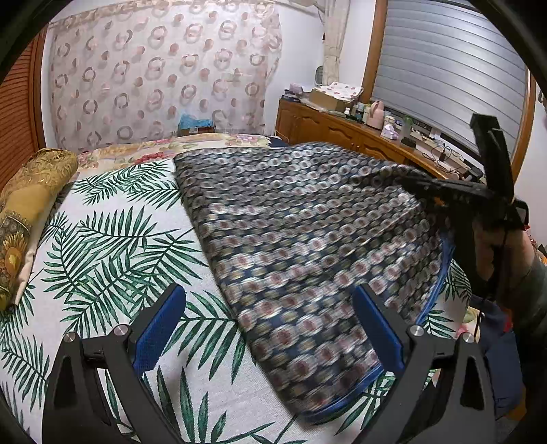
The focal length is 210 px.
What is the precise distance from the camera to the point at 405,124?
118.5 centimetres

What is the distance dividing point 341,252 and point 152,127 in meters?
1.95

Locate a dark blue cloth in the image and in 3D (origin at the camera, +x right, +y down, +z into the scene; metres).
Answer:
[291, 222], at (0.025, -0.006, 0.229)

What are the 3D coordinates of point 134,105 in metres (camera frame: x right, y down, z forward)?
(-1.134, -1.047, 1.306)

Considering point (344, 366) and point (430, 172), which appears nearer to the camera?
point (344, 366)

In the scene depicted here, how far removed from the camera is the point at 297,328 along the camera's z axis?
139 millimetres

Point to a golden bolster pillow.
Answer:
(27, 212)

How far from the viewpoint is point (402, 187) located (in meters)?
0.25

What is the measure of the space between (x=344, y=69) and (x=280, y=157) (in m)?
1.95

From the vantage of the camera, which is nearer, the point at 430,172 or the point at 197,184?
the point at 197,184

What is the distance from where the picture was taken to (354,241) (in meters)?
0.21

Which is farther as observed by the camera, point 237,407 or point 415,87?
point 415,87

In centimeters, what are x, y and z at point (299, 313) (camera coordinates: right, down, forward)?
(2.4, 6.4, 14.8)

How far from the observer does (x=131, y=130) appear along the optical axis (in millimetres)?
1428

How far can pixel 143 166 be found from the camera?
31.1 centimetres

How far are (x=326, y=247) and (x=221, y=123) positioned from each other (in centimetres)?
194.2

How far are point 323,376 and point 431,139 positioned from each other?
1.71 meters

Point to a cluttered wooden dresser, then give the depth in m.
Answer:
(342, 129), 1.367 m

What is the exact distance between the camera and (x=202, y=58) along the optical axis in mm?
1322

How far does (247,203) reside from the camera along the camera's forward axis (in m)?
0.24
